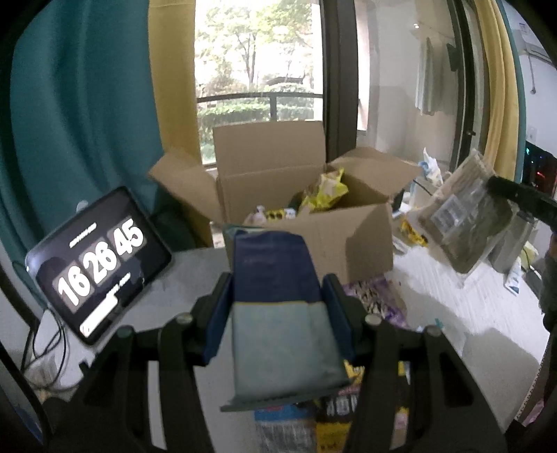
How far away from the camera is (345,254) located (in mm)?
300

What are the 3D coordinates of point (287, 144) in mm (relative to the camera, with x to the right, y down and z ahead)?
(24, -190, 472)

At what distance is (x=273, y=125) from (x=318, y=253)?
1.046 ft

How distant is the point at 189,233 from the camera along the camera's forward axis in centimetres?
44.5

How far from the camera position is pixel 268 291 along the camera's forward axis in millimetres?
101

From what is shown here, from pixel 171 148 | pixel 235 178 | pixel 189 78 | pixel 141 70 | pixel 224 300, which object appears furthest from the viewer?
pixel 235 178

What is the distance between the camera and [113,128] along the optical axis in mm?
224

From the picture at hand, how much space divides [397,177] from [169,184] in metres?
0.385

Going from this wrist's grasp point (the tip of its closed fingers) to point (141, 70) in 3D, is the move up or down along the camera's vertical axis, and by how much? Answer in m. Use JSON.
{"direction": "up", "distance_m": 0.250}

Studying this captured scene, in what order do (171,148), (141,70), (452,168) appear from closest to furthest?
1. (141,70)
2. (171,148)
3. (452,168)

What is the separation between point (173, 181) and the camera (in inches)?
10.36

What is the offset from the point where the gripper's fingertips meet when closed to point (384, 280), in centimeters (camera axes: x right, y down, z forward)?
(17.9, 5.5, 18.6)

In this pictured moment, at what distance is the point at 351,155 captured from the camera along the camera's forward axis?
487 millimetres

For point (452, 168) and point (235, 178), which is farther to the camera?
point (452, 168)

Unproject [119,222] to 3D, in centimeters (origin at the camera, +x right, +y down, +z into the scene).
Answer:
(-27.7, -0.6, 29.9)

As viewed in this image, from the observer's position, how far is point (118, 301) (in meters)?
0.265

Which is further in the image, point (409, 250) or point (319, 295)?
point (409, 250)

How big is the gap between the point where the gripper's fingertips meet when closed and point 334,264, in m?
0.187

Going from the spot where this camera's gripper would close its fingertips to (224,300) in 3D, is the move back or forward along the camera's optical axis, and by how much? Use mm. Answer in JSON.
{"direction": "back", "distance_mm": 36}

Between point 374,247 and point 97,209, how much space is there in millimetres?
467

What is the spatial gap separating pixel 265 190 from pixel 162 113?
288 millimetres

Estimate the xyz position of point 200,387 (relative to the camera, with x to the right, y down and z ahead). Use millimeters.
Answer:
(-96, 200, 197)

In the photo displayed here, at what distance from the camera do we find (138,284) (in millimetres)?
304

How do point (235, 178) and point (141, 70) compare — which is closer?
point (141, 70)

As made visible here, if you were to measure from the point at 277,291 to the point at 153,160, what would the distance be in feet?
1.102

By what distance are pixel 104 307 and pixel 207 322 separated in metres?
0.315

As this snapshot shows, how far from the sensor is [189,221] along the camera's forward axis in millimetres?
444
